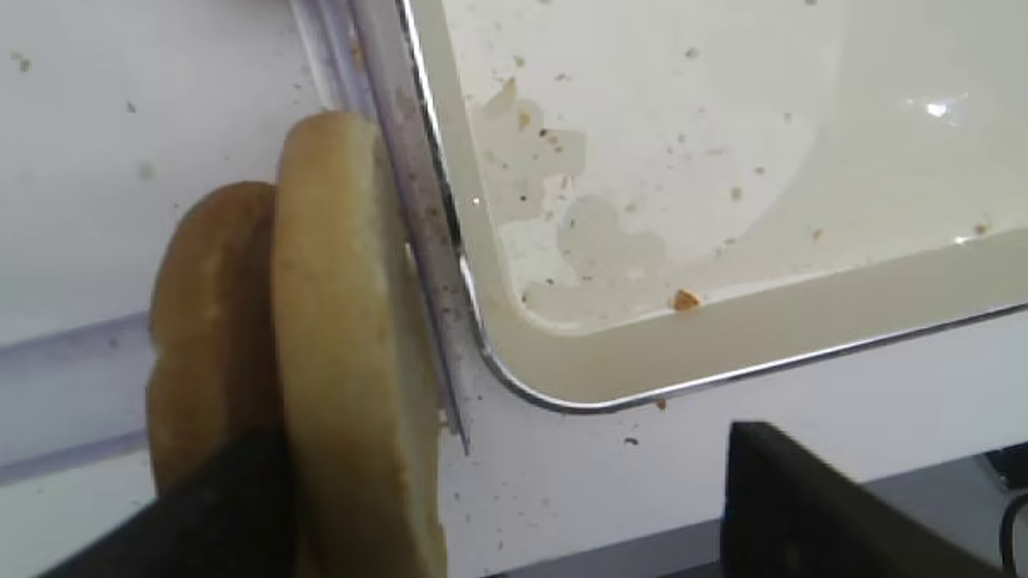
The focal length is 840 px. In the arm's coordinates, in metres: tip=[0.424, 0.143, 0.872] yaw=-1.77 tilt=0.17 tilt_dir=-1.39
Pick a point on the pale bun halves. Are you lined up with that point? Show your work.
Pale bun halves: at (308, 454)
Where the gripper would land: (444, 291)
Offset right in the picture ≈ -0.028 m
Offset up in the picture ≈ 0.007 m (as if seen from straight overhead; perspective puts the point's pixel below the landing spot)
Picture right, in the arm's axes = (cos(yaw), sin(yaw)) = (cos(-1.77), sin(-1.77)) = (-0.198, -0.980)
Picture up, in the arm's axes = (-sin(yaw), cos(yaw)) = (0.980, -0.198)
Move = offset right × picture right + offset up × picture up = -0.028 × (-0.198, -0.980) + 0.007 × (0.980, -0.198) = (0.012, 0.026) m
Target = tip + move = (0.424, 0.143) + (0.012, 0.026) = (0.436, 0.169) m
Length of the move = √(0.012² + 0.026²) = 0.029 m
Lined up (within 0.02 m)? 0.029 ≥ 0.02, so no
